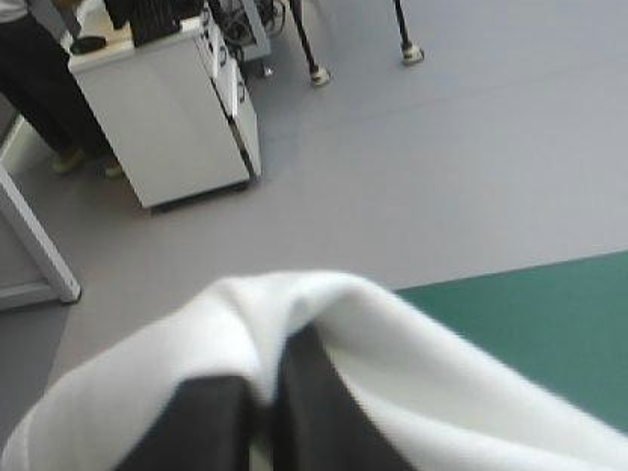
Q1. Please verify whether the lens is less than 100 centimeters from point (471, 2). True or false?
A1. false

